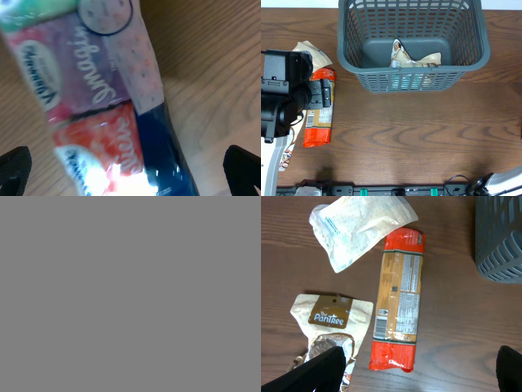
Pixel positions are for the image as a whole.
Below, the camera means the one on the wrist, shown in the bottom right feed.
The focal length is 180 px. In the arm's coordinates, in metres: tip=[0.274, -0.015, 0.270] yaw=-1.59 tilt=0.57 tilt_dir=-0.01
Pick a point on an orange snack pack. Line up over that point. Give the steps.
Orange snack pack: at (398, 299)
Spot straight below the gripper: (415, 325)
Gap right in the picture ≈ -0.035 m
Gap up in the picture ≈ 0.050 m
Picture right, in the arm's axes = (cos(yaw), sin(yaw)) = (cos(-1.59), sin(-1.59)) = (-0.019, -1.000)
Picture up, in the arm's axes = (-sin(yaw), cos(yaw)) = (1.000, -0.019)
Move = gap right × picture right + gap up × picture up = -0.035 × (-0.019, -1.000) + 0.050 × (1.000, -0.019) = (0.051, 0.034) m
Goal = tip + move = (0.274, -0.015) + (0.051, 0.034) = (0.325, 0.019) m
Length of the move = √(0.051² + 0.034²) = 0.061 m
Lined up before moving (within 0.02 m)? 0.061 ≥ 0.02, so no
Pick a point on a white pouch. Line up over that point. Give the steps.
White pouch: at (357, 231)
Spot straight below the gripper: (415, 325)
Gap right in the picture ≈ -0.122 m
Gap up in the picture ≈ 0.192 m
Picture right, in the arm's axes = (cos(yaw), sin(yaw)) = (cos(-1.59), sin(-1.59)) = (-0.019, -1.000)
Picture up, in the arm's axes = (-sin(yaw), cos(yaw)) = (1.000, -0.019)
Move = gap right × picture right + gap up × picture up = -0.122 × (-0.019, -1.000) + 0.192 × (1.000, -0.019) = (0.194, 0.118) m
Goal = tip + move = (0.274, -0.015) + (0.194, 0.118) = (0.468, 0.103) m
Length of the move = √(0.194² + 0.118²) = 0.227 m
Lined up before moving (within 0.02 m)? 0.227 ≥ 0.02, so no
